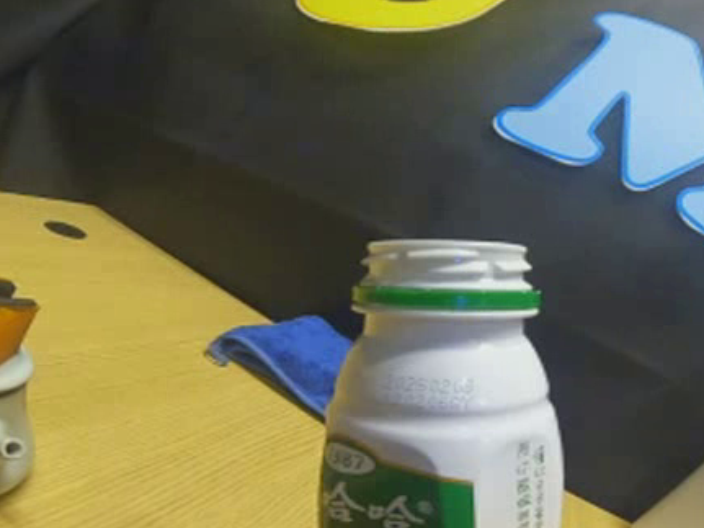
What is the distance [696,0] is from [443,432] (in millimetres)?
627

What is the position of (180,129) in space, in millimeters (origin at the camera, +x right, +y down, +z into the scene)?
(-235, -211, 663)

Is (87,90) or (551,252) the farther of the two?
(87,90)

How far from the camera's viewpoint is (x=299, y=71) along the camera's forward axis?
0.61 metres

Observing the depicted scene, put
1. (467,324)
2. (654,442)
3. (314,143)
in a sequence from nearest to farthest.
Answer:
(467,324)
(654,442)
(314,143)

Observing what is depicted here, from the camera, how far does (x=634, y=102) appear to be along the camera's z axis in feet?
1.52

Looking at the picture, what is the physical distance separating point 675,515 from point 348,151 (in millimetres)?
571

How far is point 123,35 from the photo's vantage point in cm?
66.5

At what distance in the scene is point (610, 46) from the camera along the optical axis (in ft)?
1.55

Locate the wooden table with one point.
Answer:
(151,469)

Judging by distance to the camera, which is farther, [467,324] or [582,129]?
[582,129]

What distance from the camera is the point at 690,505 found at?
381mm

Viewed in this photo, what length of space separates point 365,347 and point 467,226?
1.452 feet

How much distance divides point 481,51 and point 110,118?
1.669 feet

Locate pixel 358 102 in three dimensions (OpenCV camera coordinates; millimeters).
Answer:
(2, -214, 580)

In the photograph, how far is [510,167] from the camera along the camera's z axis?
1.678 feet

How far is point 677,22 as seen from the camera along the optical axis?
1.442ft

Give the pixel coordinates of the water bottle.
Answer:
[441, 469]

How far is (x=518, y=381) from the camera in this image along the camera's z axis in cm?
9.7
